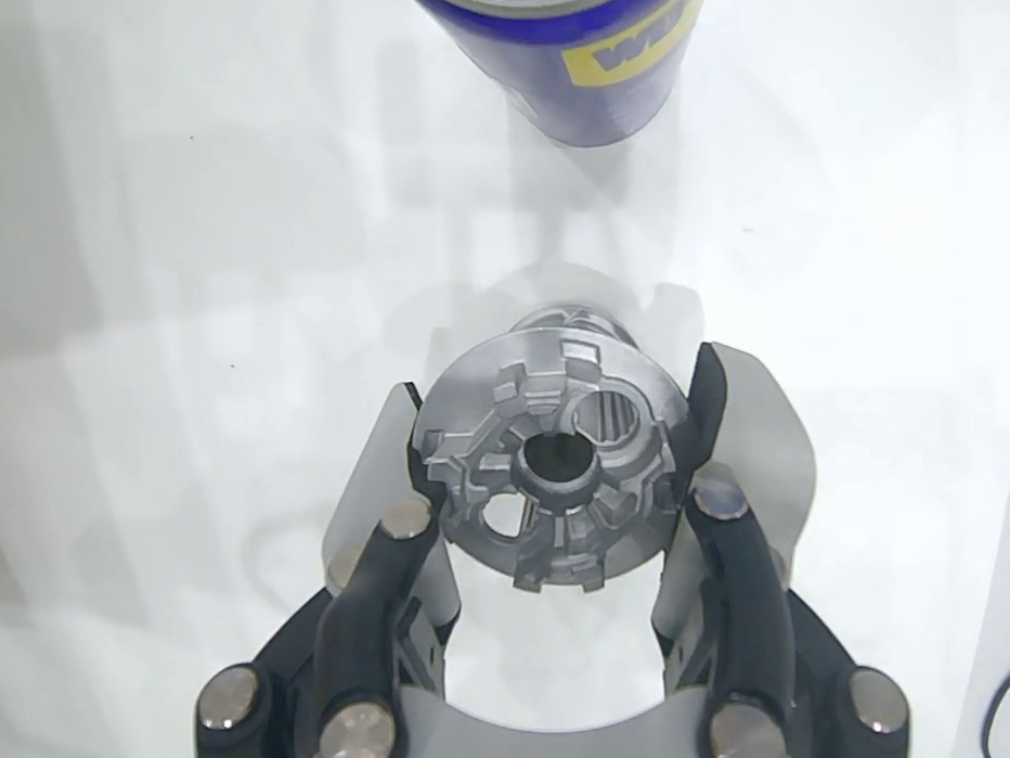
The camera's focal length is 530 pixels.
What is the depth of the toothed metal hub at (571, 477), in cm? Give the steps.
Actual size ~ 5.1 cm
Endpoints: (493, 339), (624, 571)
Apparent size = sqrt((624 - 493)**2 + (571 - 339)**2) = 266 px
Distance from the camera = focal length * actual size / apparent size = 530 * 5.1 / 266 = 10.2 cm
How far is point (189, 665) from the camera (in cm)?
20.5
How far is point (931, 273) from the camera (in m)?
0.132
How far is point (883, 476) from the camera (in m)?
0.147
